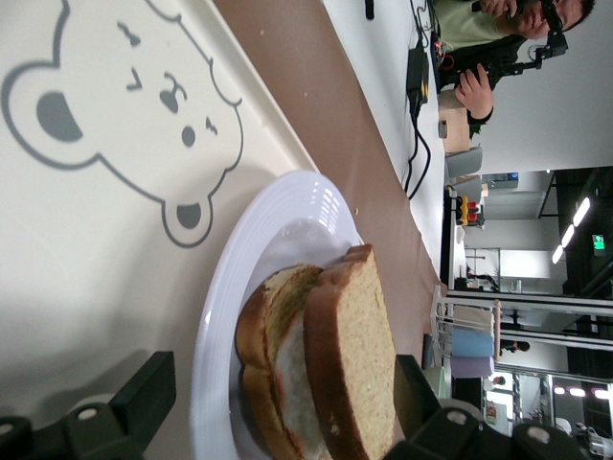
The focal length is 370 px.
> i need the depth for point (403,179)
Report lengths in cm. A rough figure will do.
69
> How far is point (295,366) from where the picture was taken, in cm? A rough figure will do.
22
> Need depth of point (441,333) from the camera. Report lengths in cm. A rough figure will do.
103
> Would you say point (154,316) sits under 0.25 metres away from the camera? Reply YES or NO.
YES
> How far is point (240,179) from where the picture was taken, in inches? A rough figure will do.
9
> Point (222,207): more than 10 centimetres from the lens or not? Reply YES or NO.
YES
